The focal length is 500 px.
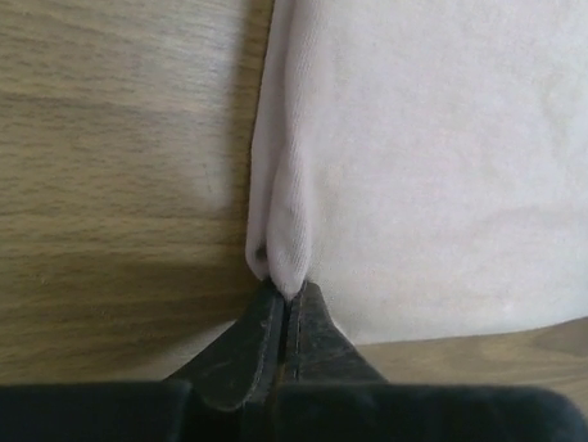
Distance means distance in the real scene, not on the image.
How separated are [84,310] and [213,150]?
51mm

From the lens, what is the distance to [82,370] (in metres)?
0.130

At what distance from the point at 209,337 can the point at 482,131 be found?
4.20 inches

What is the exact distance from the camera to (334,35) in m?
0.128

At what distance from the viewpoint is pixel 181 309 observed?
138 millimetres

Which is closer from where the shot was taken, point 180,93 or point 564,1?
point 180,93

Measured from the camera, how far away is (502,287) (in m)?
0.189

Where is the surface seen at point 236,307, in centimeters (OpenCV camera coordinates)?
(-1.7, 2.5, 14.7)

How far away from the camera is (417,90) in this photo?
14.5cm

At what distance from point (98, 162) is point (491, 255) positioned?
5.35 inches

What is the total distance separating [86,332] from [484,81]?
0.135m

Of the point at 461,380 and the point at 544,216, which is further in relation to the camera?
the point at 461,380

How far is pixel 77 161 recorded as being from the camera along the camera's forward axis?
114 mm

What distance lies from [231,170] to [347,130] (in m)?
0.033

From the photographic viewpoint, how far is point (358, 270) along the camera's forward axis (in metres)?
0.154

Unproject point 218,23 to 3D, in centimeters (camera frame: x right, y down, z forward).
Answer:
(-1.8, -4.6, 12.0)

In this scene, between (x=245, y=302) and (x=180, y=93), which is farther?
(x=245, y=302)

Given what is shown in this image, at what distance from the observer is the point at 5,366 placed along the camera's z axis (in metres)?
0.121

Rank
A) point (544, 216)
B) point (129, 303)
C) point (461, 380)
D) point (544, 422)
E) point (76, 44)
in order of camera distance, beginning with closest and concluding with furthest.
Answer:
point (544, 422) → point (76, 44) → point (129, 303) → point (544, 216) → point (461, 380)

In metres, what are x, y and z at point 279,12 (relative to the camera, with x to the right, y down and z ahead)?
(-0.004, -0.051, 0.124)

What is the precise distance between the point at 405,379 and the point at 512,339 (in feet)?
0.209

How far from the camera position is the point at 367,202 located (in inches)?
5.84

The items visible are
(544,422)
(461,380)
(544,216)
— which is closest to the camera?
(544,422)
